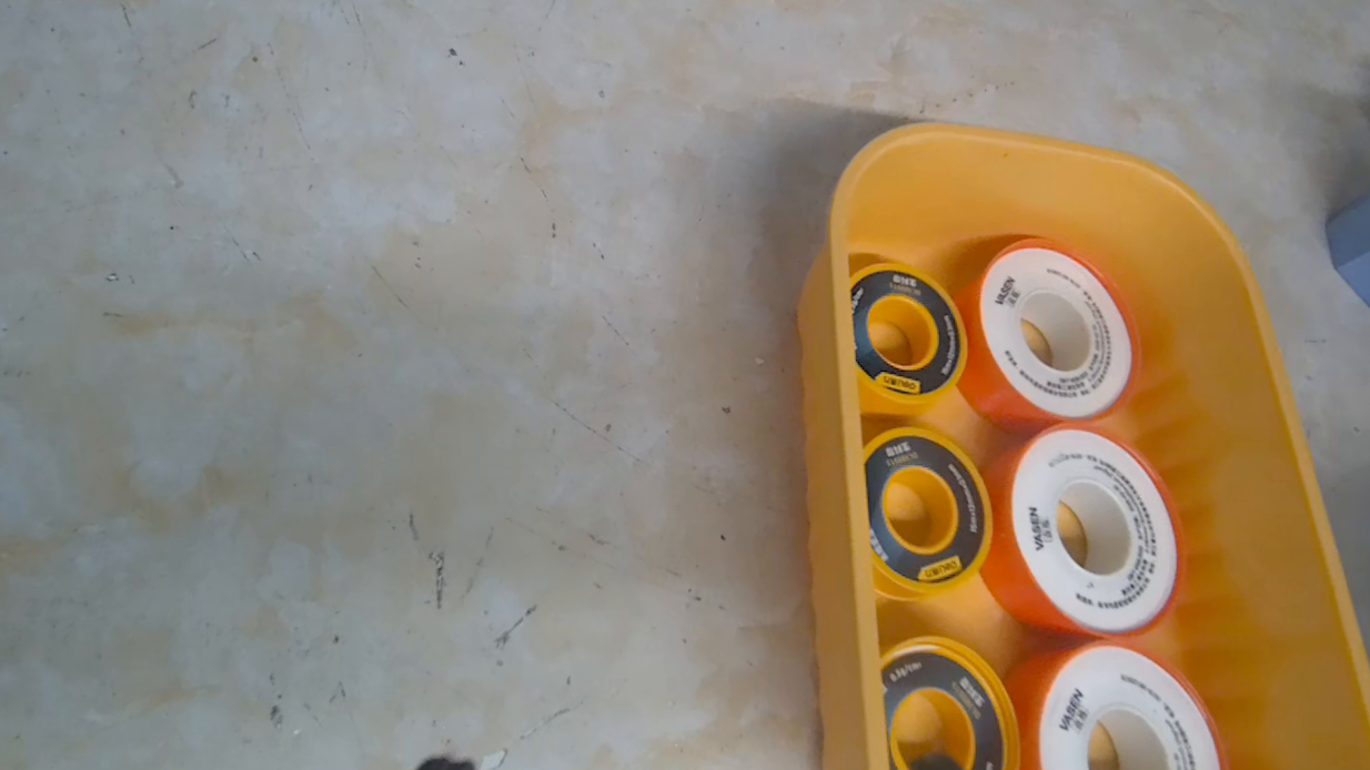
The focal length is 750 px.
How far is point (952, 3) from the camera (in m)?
0.381
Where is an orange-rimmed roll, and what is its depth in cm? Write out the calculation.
Position in the image: (1050, 332)
Edge pixels: (1044, 241), (1049, 423)
Span in pixels = sqrt((1049 - 1044)**2 + (423 - 241)**2) = 182 px
Real span ~ 6.6 cm
Depth = focal length * real span / span in pixels = 750 * 6.6 / 182 = 27.2 cm
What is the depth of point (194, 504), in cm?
23.1
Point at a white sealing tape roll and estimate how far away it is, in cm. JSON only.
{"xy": [1109, 711], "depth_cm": 24.6}
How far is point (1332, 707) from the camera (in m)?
0.223
